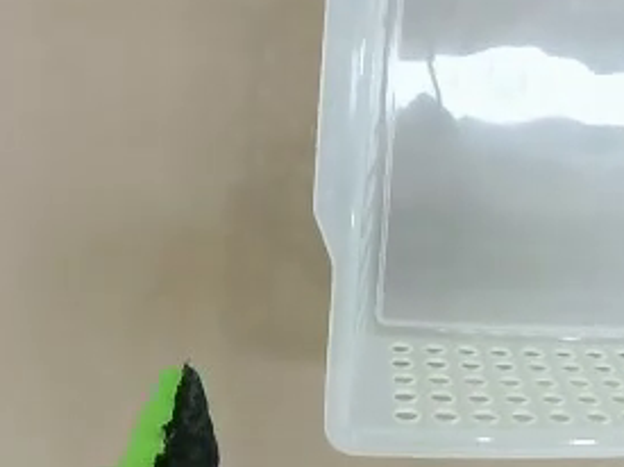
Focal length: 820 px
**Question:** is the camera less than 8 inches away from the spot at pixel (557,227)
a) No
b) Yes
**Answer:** a

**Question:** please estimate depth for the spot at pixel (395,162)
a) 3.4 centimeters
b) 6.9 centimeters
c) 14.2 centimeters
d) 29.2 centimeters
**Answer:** d

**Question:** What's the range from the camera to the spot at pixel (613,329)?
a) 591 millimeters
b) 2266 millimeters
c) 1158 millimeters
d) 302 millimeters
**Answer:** d

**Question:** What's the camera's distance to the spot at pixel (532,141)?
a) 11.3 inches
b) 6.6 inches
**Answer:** a

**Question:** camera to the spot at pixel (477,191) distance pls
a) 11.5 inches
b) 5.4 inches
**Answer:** a

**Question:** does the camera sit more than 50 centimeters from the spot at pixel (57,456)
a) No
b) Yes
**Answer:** a

